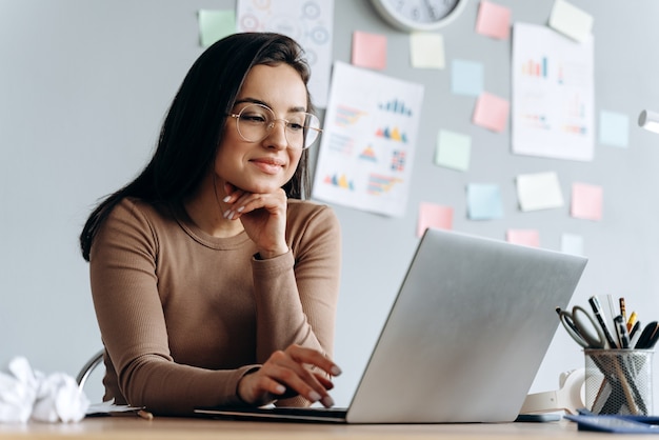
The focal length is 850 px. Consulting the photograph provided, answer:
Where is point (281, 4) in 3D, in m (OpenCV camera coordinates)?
(-0.13, -0.58, 2.30)

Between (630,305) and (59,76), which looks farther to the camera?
(630,305)

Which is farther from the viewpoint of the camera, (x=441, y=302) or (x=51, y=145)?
(x=51, y=145)

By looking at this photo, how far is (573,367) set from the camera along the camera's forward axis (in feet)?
8.20

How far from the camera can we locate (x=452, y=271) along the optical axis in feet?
2.69

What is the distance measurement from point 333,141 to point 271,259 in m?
1.02

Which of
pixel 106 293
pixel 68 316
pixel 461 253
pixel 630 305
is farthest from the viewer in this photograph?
pixel 630 305

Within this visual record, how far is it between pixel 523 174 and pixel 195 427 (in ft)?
6.42

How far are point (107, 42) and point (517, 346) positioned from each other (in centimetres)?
156

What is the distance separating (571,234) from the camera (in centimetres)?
255

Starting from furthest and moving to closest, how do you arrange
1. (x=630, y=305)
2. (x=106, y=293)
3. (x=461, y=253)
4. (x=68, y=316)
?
(x=630, y=305), (x=68, y=316), (x=106, y=293), (x=461, y=253)

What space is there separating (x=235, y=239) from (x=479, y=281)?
28.7 inches

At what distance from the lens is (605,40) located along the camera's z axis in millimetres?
2648

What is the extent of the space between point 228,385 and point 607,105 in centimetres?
202

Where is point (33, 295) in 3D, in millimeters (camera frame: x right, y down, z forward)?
(-711, 181, 2043)

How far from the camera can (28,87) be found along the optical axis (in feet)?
6.86

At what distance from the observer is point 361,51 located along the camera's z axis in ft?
7.77

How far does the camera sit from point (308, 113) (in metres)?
1.54

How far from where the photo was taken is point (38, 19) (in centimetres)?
211

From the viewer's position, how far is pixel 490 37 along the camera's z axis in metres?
2.52

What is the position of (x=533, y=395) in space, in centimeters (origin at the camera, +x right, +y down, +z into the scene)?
(30, 26, 125)

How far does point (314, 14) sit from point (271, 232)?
3.65 ft

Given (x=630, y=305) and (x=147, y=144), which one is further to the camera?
(x=630, y=305)
